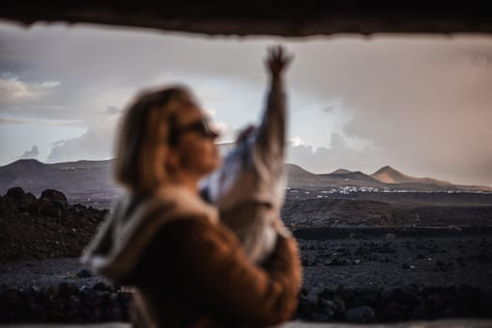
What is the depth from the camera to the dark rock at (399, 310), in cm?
784.8
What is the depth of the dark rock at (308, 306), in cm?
798.4
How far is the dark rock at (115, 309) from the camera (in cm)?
739.8
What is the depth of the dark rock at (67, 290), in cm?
837.5
